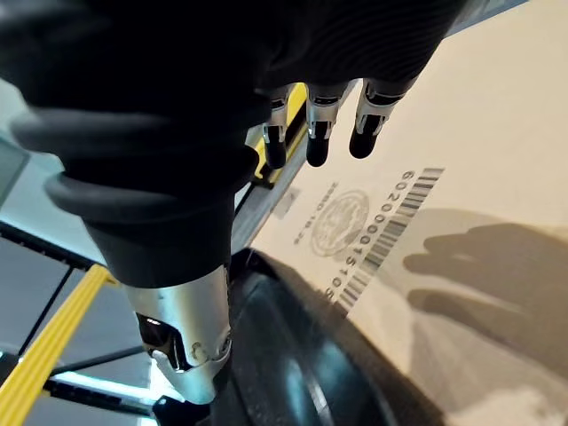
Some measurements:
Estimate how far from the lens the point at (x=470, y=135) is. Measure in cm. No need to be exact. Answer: 17 cm
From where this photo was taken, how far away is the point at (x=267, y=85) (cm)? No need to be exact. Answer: 8 cm
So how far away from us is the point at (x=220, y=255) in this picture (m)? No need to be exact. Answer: 0.07 m
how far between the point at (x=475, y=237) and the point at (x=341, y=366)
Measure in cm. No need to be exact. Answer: 10 cm
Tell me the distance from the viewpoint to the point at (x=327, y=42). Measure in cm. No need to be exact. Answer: 6 cm
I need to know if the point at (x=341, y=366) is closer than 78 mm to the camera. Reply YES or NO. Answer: NO
